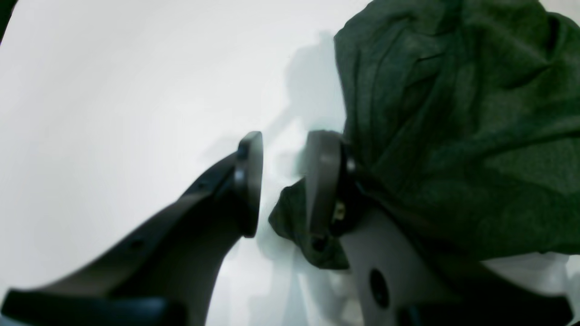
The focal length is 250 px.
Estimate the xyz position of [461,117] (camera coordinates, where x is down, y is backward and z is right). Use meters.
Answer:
(-0.027, -0.136, 0.093)

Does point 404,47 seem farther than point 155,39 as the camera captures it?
No

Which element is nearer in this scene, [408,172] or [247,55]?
[408,172]

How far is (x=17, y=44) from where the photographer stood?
0.191m

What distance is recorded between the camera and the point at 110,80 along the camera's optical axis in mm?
185

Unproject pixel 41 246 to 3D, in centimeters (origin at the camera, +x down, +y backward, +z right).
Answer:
(5.6, -16.7, -17.6)

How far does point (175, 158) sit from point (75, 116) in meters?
0.085

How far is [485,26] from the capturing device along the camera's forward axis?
136 millimetres

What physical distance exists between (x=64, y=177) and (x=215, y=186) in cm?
16.8

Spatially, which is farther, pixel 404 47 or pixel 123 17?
pixel 123 17

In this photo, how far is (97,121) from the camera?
0.591 ft

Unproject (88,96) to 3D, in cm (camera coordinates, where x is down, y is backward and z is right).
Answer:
(-5.2, -18.4, -15.6)

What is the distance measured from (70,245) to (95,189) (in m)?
0.041

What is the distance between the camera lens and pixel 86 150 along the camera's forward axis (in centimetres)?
17.7

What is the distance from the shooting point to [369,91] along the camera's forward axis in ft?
0.450

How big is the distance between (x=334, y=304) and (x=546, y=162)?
14.6 cm

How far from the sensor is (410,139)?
0.438ft

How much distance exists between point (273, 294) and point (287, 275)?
0.015 metres

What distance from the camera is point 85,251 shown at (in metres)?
0.167

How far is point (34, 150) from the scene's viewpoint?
178 millimetres

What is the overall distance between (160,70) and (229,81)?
2.12 inches
